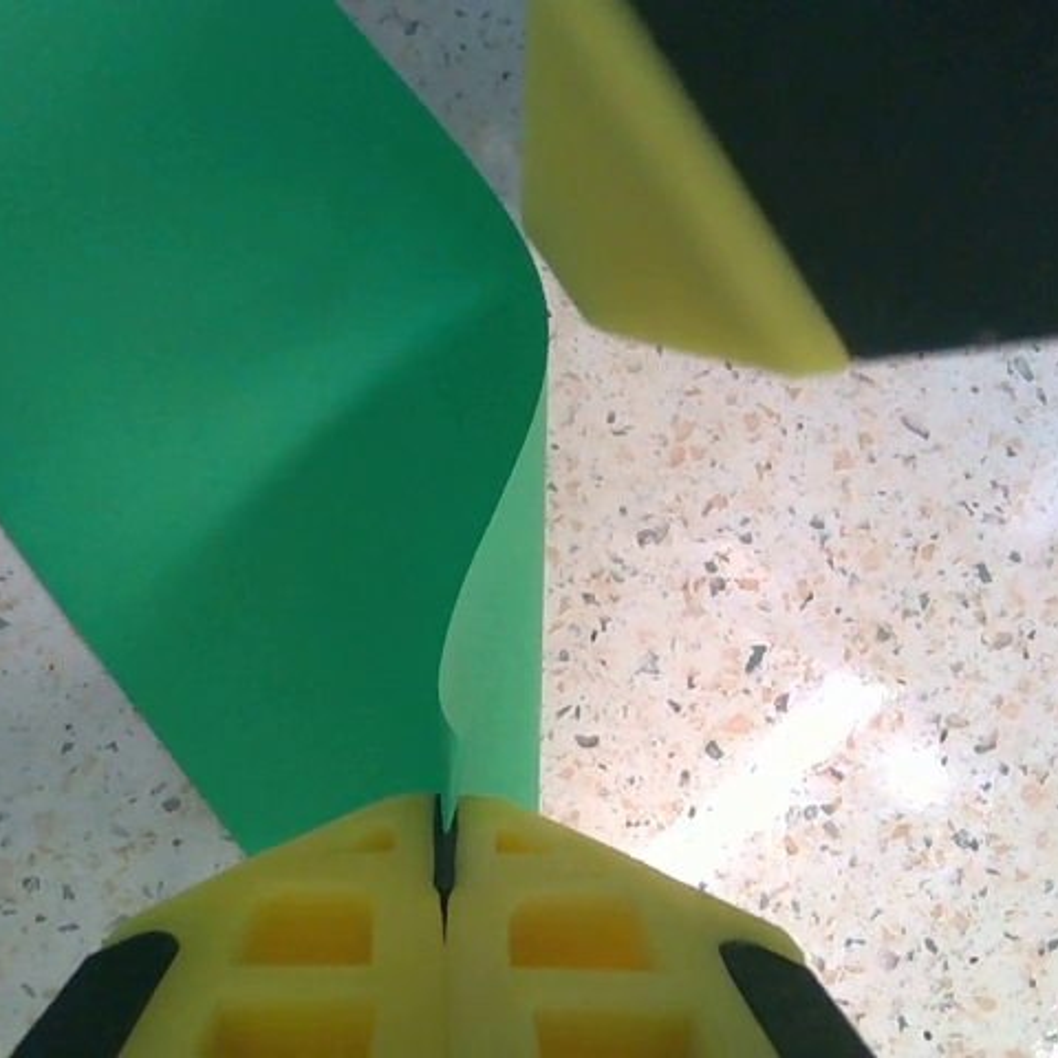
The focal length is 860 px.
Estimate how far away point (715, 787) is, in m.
0.15
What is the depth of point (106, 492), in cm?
14.1
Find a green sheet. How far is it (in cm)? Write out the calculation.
Pixel: (164, 254)
Opposite edges: (20, 546), (488, 194)
Span in the image = √((488 − 20)² + (546 − 194)²) = 586 px
Real span ≈ 10.1 cm
Depth = focal length × real span / span in the image = 860 × 10.1 / 586 = 14.8 cm
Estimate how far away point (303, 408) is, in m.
0.15
